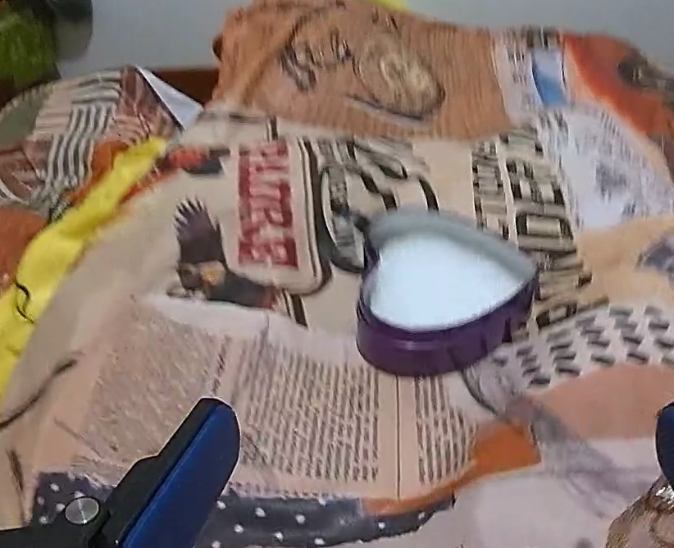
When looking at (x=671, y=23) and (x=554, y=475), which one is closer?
(x=554, y=475)

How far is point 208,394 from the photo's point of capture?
0.761 ft

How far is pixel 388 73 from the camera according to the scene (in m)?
0.596

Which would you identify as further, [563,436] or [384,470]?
[384,470]

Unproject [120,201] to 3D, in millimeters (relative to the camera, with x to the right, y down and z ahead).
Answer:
(-163, -52, 350)

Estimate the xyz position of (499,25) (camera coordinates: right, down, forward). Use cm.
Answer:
(45.3, -74.2, 130.6)

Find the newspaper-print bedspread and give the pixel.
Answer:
(297, 390)

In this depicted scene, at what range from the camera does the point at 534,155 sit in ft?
1.303

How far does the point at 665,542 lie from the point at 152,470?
0.540 feet

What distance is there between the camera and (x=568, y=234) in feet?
1.074

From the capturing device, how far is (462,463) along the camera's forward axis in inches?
7.60

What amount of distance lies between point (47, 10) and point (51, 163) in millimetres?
890

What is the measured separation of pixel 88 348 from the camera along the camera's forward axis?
255mm

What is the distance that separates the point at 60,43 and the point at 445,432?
1.803m

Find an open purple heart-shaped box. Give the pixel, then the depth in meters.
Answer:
(445,299), 0.260 meters

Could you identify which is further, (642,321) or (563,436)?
(642,321)

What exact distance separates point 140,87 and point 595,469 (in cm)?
97.5

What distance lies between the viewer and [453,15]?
4.292 feet

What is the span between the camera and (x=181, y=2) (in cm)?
133.7

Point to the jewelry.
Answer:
(671,511)
